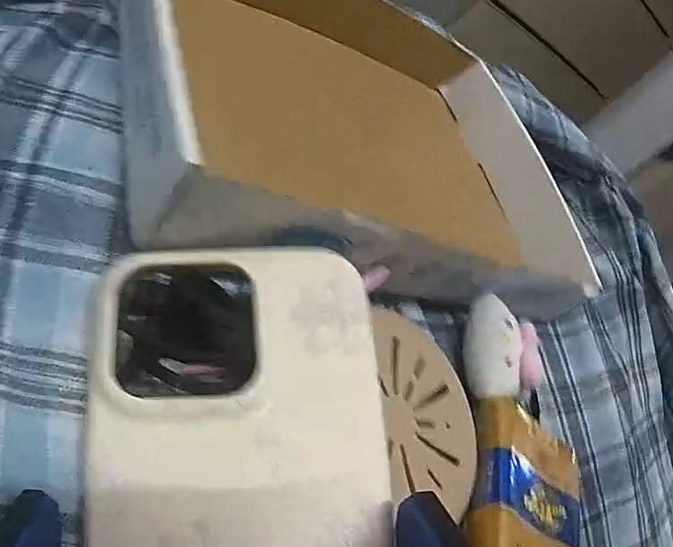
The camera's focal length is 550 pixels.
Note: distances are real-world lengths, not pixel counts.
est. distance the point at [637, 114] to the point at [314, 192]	161 cm
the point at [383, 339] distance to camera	18 cm
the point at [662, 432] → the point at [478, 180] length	25 cm
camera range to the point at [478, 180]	33 cm
